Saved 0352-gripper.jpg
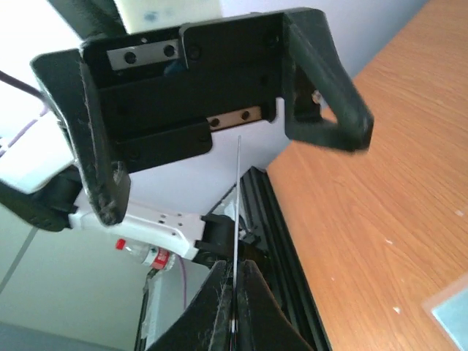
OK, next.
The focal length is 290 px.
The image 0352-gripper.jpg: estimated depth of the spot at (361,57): 64.4 cm
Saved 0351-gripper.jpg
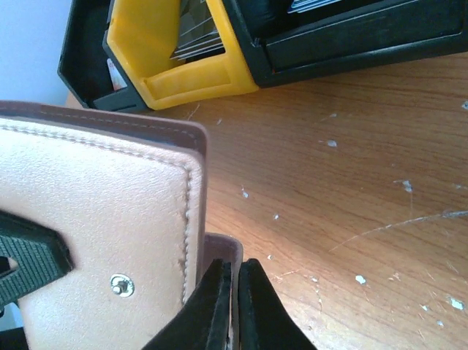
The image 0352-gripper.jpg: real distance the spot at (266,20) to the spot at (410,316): 33.1 cm
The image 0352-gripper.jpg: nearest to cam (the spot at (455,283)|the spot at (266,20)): the spot at (266,20)
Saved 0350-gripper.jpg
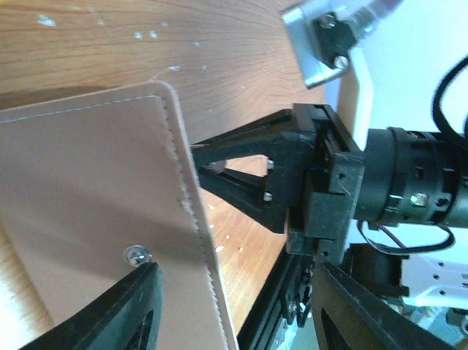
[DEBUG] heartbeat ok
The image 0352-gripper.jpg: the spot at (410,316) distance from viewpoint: 30.4 cm
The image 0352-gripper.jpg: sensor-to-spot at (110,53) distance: 13.7 cm
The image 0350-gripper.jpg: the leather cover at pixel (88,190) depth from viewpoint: 9.3 cm
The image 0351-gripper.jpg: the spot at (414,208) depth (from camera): 14.3 cm
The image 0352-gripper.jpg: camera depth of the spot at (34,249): 86.7 cm
